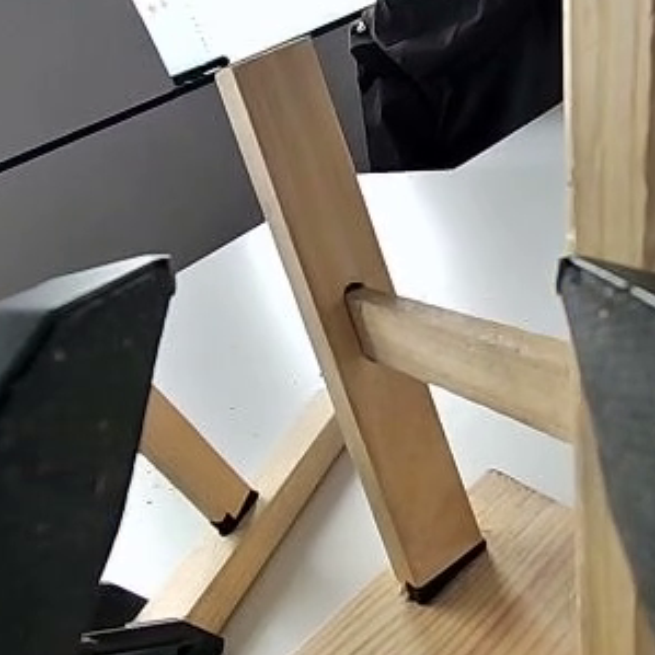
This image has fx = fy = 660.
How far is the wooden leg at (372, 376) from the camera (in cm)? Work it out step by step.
Real span ≈ 21.4 cm
Opposite edges: (263, 58), (443, 580)
Span in pixels = √((443 − 263)² + (580 − 58)²) = 552 px
Distance from the camera = focal length × real span ÷ span in pixels = 660 × 21.4 ÷ 552 = 25.6 cm
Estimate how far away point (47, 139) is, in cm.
136.0
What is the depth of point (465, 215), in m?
0.679
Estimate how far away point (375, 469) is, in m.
0.255
